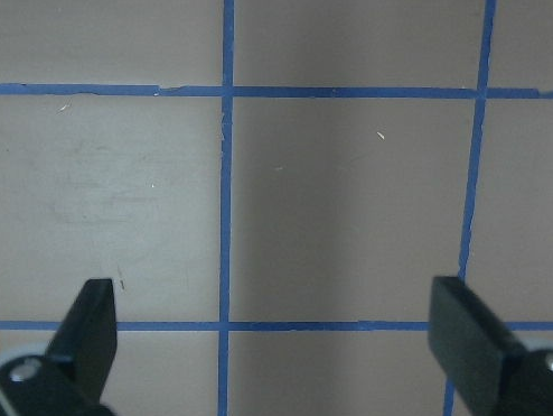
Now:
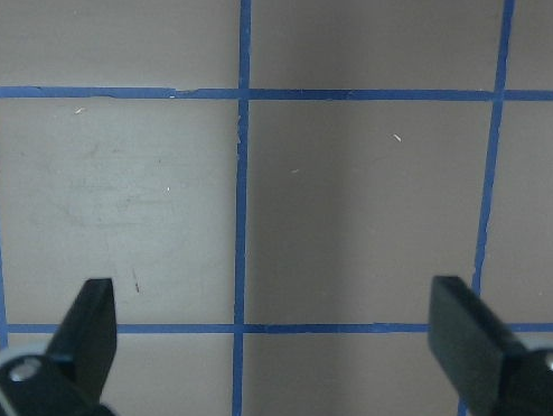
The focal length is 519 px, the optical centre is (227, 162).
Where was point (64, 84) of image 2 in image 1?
[49, 82]
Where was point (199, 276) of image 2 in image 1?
[184, 273]
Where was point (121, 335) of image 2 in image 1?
hidden
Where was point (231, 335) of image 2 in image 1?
[216, 333]
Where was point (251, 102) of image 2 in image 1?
[235, 99]
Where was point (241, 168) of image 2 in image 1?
[225, 166]
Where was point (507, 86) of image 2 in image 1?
[490, 84]
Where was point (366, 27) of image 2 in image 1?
[349, 25]
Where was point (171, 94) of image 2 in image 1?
[155, 92]
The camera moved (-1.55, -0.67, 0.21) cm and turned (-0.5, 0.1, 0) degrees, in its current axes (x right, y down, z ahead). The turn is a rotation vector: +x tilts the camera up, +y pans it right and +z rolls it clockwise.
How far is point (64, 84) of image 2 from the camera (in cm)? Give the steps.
Match in image 1: (49, 82)
Lens distortion: small
With the camera's turn undone = (49, 82) rotated by (0.5, -0.1, 0) degrees = (48, 77)
Parallax in x = 48 - 64 = -16 px
Pixels from centre = 48 - 227 = -179 px
Depth = (focal length · move right - pixels from centre · move ahead) / parallax = (519 · (-1.55) - (-179) · 0.21) / (-16) = (-804.45 - (-37.59)) / (-16) = -766.86 / (-16) = 47.9 cm
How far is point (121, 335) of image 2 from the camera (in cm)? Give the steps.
Match in image 1: hidden, so can't triangulate
Depth ≈ 51.8 cm
